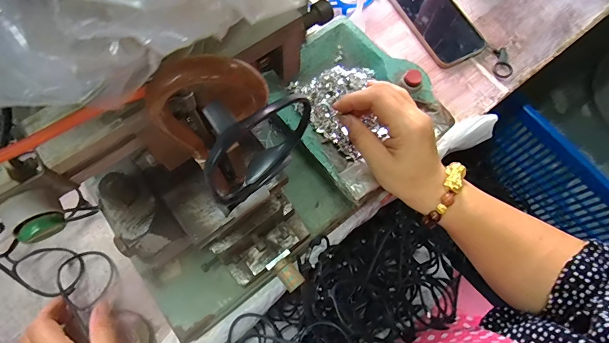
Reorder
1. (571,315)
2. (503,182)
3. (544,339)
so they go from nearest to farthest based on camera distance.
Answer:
(544,339) → (571,315) → (503,182)

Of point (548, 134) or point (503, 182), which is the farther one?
point (503, 182)

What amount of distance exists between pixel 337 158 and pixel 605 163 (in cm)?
135.4

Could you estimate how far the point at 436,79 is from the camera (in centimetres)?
49.7

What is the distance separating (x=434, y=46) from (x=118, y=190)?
45.1 centimetres

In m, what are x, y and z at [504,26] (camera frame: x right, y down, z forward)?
(0.288, -0.209, 0.526)

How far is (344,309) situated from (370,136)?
19.1 centimetres

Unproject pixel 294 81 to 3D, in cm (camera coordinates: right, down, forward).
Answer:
(-1.1, -10.4, 42.0)

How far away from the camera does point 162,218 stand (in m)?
0.24

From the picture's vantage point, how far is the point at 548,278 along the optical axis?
33.0cm

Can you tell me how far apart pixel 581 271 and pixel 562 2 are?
0.43 metres

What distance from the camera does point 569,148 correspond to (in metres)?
0.82

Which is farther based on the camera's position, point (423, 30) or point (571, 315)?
point (423, 30)

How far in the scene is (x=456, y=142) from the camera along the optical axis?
1.528 feet

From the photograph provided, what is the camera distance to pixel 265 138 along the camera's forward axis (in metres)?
0.40

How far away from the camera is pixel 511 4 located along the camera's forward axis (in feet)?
1.79

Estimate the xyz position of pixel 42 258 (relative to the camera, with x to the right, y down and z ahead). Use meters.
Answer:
(-0.296, 0.098, 0.410)

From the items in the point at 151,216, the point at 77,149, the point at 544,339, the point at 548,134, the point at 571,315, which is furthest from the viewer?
the point at 548,134

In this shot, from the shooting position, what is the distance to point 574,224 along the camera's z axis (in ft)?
3.15

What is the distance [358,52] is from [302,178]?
0.17m

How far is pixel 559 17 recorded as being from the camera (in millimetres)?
542

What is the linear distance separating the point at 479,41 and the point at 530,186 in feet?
2.13

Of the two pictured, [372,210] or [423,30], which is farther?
[423,30]
